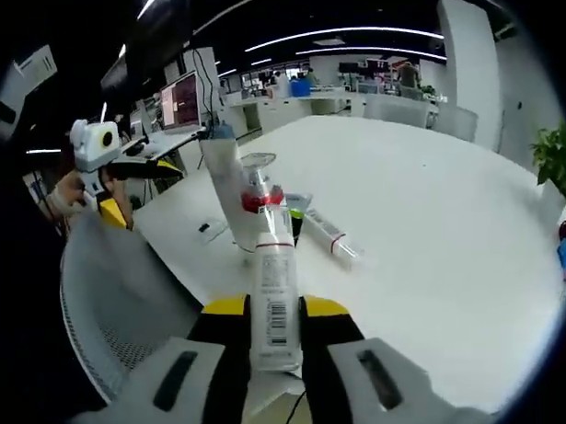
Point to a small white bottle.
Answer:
(274, 285)

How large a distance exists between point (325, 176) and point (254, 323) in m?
0.422

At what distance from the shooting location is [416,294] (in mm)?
194

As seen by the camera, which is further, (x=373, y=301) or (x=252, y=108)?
(x=252, y=108)

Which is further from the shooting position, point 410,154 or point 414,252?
point 410,154

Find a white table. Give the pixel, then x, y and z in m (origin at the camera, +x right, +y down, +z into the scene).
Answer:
(428, 229), at (0.260, 0.032, 0.274)

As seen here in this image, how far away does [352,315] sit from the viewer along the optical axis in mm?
199

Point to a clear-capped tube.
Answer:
(329, 237)

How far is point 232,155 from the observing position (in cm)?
18.3

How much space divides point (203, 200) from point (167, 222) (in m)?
0.108

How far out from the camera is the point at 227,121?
3.292 meters

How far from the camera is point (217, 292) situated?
0.252m

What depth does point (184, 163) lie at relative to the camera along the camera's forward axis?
1.907 metres

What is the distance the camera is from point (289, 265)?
120 mm

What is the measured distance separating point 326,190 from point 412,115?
104.8 cm

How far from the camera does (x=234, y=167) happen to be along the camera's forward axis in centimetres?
19.0

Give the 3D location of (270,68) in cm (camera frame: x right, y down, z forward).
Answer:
(-36.3, -440.0, 474.1)

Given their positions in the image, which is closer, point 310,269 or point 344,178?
point 310,269

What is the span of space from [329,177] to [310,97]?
2.416 m

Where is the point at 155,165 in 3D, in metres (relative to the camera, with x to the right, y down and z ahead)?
(-0.212, -0.078, 0.264)
